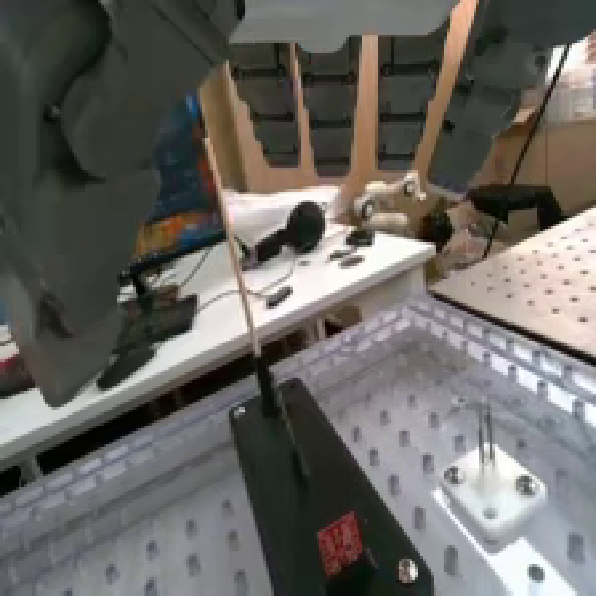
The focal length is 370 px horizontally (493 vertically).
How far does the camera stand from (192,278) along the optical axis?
109.2 cm

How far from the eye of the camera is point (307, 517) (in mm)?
211

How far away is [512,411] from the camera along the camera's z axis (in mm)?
249

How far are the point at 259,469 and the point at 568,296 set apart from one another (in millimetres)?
311

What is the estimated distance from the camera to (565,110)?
7.979ft

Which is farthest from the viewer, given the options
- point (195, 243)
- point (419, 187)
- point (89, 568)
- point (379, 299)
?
point (419, 187)

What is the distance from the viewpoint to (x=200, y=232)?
3.136 feet

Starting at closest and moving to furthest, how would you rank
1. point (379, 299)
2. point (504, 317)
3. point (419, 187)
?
point (504, 317) < point (379, 299) < point (419, 187)

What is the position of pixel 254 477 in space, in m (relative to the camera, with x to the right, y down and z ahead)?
(-0.033, 0.094, 0.249)

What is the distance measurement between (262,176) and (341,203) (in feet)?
4.529

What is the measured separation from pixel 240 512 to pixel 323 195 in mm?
1000

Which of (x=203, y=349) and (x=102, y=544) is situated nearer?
(x=102, y=544)

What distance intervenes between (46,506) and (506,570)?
33.5cm

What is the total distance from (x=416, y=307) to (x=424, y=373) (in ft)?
0.366

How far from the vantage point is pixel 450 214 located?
2.580 meters

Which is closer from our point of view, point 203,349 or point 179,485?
point 179,485

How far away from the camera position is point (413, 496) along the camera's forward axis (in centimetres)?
21.5

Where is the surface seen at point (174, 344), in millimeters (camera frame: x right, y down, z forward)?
(-250, 71, 713)

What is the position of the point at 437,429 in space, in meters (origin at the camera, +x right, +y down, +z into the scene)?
(0.094, 0.070, 0.253)

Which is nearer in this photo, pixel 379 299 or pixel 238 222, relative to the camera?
pixel 379 299

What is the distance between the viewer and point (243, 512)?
0.787 feet

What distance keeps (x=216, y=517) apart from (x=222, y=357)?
43.1 cm

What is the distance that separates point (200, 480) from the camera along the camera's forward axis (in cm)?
27.6
